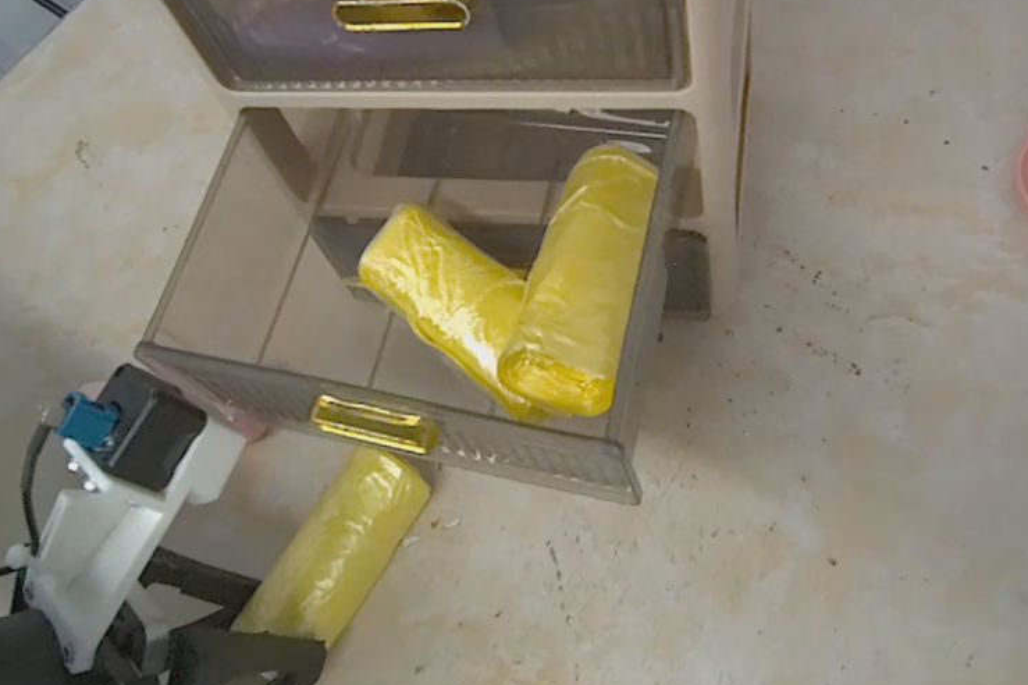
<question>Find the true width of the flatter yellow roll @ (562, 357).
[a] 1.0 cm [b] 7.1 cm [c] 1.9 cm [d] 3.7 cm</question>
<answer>[d]</answer>
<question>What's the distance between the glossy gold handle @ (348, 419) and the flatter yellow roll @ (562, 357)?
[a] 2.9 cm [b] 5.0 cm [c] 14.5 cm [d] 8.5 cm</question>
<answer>[d]</answer>
